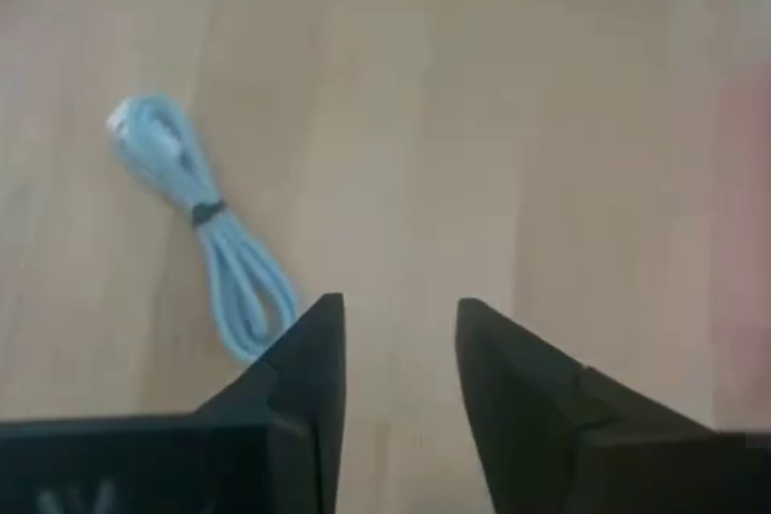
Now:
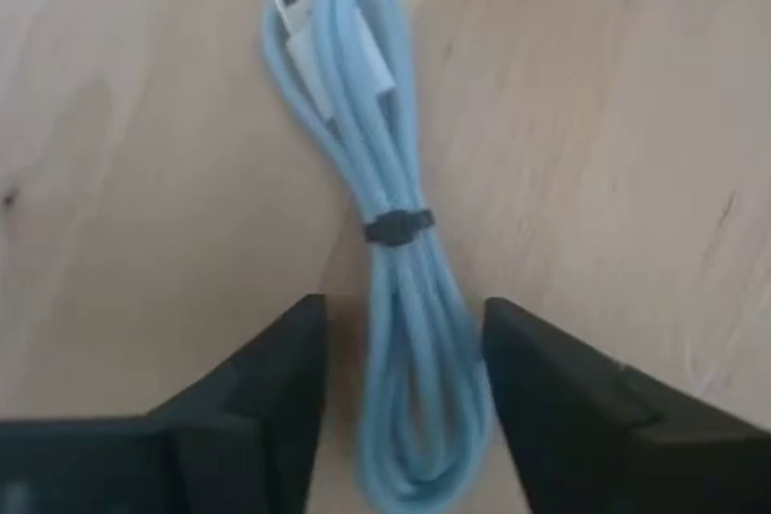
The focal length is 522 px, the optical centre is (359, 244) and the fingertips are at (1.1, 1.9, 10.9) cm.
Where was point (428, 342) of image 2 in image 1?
[241, 269]
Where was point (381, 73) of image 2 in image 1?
[179, 147]
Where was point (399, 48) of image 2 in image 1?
[184, 132]
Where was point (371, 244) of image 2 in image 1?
[196, 229]
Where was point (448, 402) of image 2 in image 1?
[264, 298]
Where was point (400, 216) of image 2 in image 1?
[205, 207]
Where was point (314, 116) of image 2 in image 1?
[151, 175]
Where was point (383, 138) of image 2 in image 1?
[184, 175]
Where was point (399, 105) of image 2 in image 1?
[193, 159]
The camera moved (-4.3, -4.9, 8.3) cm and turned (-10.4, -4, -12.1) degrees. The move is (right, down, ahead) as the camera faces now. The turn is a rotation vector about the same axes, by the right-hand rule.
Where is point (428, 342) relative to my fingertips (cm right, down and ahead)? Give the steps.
In image 1: (241, 269)
Lens distortion: small
Without the rotation = (241, 269) rotated by (10.4, 4, 12.1) degrees = (285, 153)
Disparity in y = 153 - 342 = -189 px
Pixels from centre = 153 - 244 = -91 px
Depth = (focal length · move down - pixels from centre · move ahead) / disparity = (522 · (-4.9) - (-91) · 8.3) / (-189) = (-2557.8 - (-755.3)) / (-189) = -1802.5 / (-189) = 9.5 cm
Right of the camera = (x - centre x) · depth / focal length = (428 - 359) · 9.5 / 522 = 1.3 cm
Down from the camera = (y - centre y) · depth / focal length = (342 - 244) · 9.5 / 522 = 1.8 cm
From the fingertips = (right, down, depth) - fingertips = (1.3, 1.8, 9.5) - (1.1, 1.9, 10.9) = (0.2, -0.1, -1.4) cm
Would the fingertips close on that exact spot? yes
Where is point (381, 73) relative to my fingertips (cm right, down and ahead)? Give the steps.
In image 1: (179, 147)
Lens distortion: small
Without the rotation = (179, 147) rotated by (10.4, 4, 12.1) degrees = (245, 14)
Disparity in x = 245 - 381 = -136 px
Pixels from centre = 245 - 359 = -114 px
Depth = (focal length · move right - pixels from centre · move ahead) / disparity = (522 · (-4.3) - (-114) · 8.3) / (-136) = (-2244.6 - (-946.2)) / (-136) = -1298.4 / (-136) = 9.5 cm
Right of the camera = (x - centre x) · depth / focal length = (381 - 359) · 9.5 / 522 = 0.4 cm
Down from the camera = (y - centre y) · depth / focal length = (73 - 244) · 9.5 / 522 = -3.1 cm
From the fingertips = (right, down, depth) - fingertips = (0.4, -3.1, 9.5) - (1.1, 1.9, 10.9) = (-0.7, -5.0, -1.4) cm
Would the fingertips close on that exact spot? no
